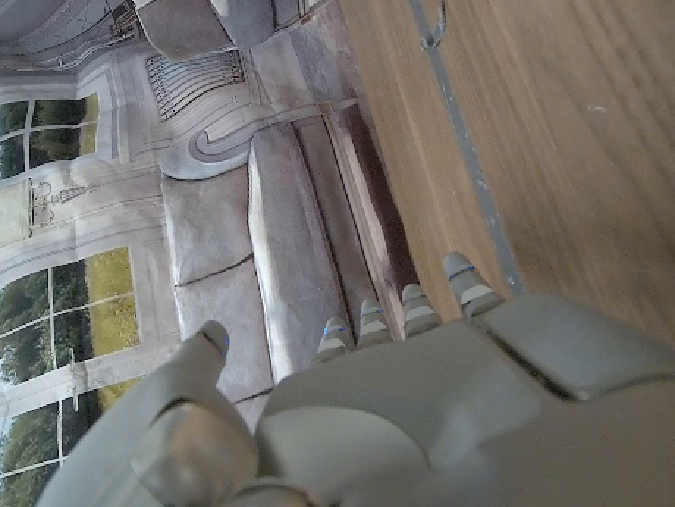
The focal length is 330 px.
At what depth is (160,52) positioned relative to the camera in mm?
640

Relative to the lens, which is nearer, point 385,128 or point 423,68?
point 423,68

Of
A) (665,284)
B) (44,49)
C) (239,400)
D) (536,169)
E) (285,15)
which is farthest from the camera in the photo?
(44,49)

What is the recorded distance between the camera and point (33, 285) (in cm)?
48.1

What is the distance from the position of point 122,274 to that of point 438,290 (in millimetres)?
475

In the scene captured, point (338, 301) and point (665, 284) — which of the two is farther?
point (338, 301)

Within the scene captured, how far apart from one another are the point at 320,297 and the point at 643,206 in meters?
0.37

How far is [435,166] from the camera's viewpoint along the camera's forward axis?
315 millimetres

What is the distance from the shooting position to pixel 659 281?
0.12m

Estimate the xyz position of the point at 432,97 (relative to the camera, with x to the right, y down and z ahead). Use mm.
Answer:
(77, -118, 283)

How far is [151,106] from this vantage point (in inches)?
24.14

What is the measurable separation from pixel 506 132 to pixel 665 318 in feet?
0.35

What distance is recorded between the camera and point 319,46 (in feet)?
2.00

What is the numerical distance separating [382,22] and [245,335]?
0.40 m

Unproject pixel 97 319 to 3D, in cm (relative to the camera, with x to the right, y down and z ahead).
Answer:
(-37.2, 9.4, 47.2)

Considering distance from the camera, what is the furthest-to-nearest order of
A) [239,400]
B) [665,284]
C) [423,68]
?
1. [239,400]
2. [423,68]
3. [665,284]

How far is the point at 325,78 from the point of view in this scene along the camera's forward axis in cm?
59.9

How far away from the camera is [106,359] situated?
0.46m

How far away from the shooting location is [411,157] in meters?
0.38

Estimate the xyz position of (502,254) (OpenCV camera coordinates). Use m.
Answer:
(0.108, 0.001, 0.228)

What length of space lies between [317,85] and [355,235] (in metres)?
0.28

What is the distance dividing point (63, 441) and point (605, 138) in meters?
0.63
